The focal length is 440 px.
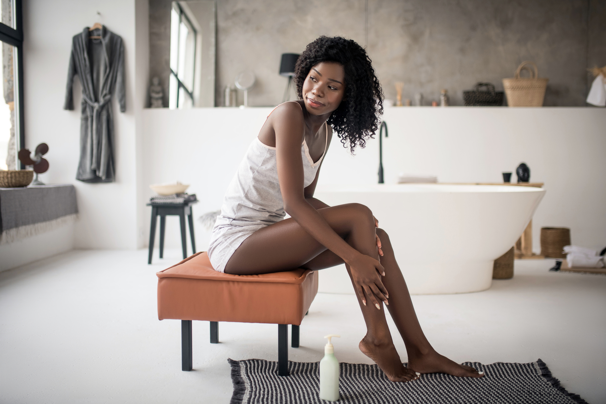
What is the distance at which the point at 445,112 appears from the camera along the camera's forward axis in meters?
4.14

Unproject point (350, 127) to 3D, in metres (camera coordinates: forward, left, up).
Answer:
(1.53, -0.16, 0.26)

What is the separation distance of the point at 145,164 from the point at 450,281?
120 inches

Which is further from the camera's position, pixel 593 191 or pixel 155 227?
pixel 593 191

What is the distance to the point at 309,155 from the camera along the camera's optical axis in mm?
1495

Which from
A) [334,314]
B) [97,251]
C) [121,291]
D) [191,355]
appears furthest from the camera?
[97,251]

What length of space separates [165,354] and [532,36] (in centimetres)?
439

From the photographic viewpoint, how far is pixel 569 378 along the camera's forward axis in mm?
1504

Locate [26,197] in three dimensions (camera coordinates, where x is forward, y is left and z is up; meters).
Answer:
(3.23, 2.02, 0.03)

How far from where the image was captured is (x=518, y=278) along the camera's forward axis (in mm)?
3043

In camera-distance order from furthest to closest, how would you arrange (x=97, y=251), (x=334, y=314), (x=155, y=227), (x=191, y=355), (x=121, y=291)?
(x=97, y=251), (x=155, y=227), (x=121, y=291), (x=334, y=314), (x=191, y=355)

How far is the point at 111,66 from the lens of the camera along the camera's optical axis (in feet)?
13.0

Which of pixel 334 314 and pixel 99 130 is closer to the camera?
pixel 334 314

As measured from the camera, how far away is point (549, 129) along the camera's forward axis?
161 inches

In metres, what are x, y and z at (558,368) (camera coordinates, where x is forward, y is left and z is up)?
(1.59, -0.92, -0.60)

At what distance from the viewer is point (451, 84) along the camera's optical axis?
4.36 meters

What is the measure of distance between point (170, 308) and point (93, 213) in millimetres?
3045

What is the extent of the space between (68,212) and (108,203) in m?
0.34

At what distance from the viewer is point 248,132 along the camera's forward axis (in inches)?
166

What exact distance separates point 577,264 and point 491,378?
2303 millimetres

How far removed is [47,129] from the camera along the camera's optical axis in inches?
158

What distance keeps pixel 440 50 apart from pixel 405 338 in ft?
11.9
